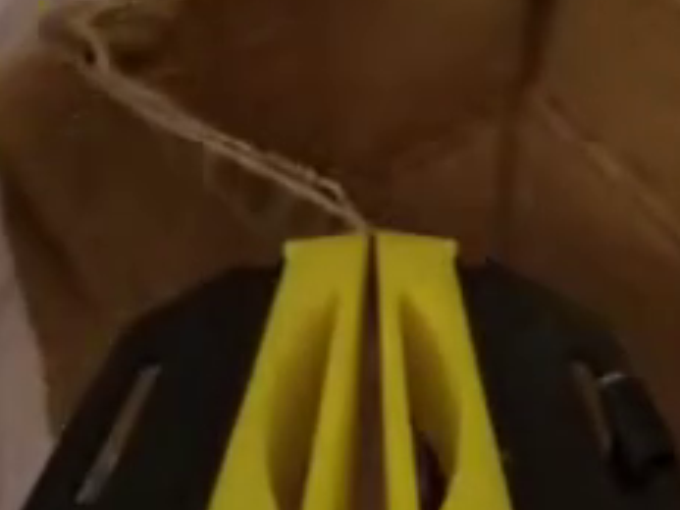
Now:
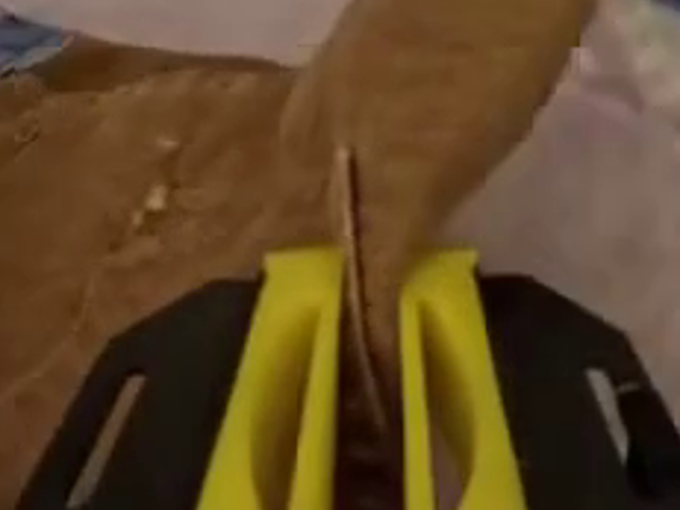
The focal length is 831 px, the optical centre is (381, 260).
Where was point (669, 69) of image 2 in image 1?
out of view
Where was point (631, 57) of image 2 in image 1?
out of view
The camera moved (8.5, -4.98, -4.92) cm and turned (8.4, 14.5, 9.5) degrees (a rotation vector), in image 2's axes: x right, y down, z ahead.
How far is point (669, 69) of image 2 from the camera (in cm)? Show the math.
Same point in image 1: out of view, so can't triangulate
Estimated depth ~ 51.7 cm
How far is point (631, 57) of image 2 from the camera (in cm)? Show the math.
Same point in image 1: out of view, so can't triangulate
Estimated depth ~ 52.4 cm
